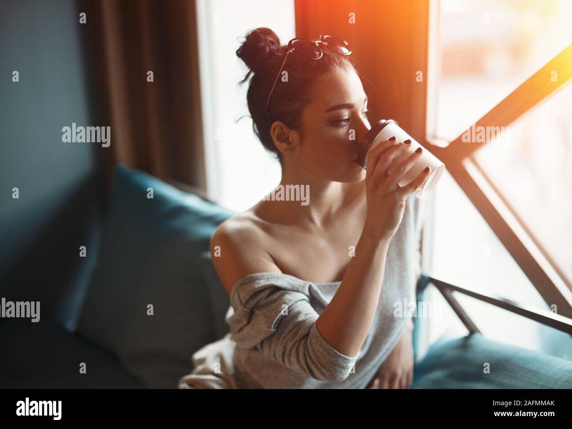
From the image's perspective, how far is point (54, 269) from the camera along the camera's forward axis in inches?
40.0

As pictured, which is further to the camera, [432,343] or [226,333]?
[226,333]

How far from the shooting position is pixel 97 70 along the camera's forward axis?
1.00 m

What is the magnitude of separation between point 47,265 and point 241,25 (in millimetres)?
641

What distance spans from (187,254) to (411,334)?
0.51 metres

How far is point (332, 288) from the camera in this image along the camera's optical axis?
0.69 metres

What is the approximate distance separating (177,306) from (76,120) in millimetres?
450

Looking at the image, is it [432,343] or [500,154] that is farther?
[432,343]

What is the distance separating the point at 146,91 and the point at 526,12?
712mm

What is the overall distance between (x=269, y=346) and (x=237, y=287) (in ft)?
0.32

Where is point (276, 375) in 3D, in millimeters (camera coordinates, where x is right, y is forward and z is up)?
(-16, 767, -256)

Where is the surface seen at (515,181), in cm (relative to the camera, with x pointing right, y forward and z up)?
(34, 71, 5)

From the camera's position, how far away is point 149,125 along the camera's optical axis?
1011 millimetres

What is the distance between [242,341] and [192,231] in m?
0.42

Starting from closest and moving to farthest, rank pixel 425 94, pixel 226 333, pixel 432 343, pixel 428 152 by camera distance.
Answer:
pixel 428 152 → pixel 425 94 → pixel 432 343 → pixel 226 333

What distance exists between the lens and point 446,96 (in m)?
0.70

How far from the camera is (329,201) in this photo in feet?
2.29

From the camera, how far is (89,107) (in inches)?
39.0

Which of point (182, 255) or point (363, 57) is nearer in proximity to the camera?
point (363, 57)

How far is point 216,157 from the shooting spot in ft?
3.11

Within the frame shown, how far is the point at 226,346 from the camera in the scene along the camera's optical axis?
92cm

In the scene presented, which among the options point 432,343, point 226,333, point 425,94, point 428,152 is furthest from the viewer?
point 226,333

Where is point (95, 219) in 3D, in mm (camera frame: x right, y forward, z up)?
(-457, 1159, -11)
